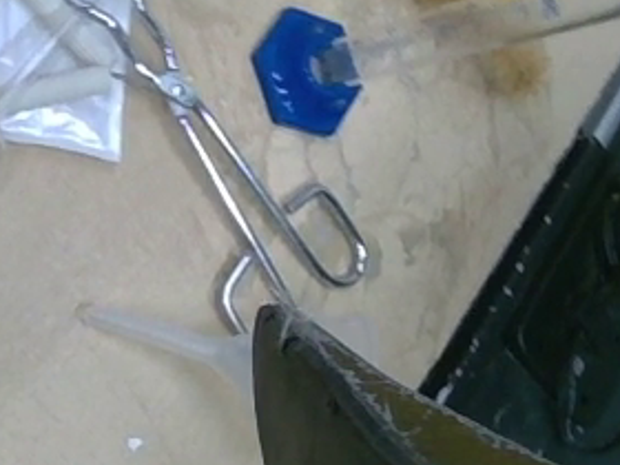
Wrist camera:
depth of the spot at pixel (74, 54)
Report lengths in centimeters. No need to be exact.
About 34cm.
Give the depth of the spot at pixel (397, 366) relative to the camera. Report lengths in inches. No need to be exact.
18in.
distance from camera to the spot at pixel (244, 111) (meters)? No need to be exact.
It's about 0.40m away.
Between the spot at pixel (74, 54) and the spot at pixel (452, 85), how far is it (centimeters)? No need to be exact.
Roughly 21cm.
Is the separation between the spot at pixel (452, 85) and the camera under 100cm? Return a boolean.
true
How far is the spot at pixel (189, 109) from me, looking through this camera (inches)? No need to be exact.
Somewhere near 15in.
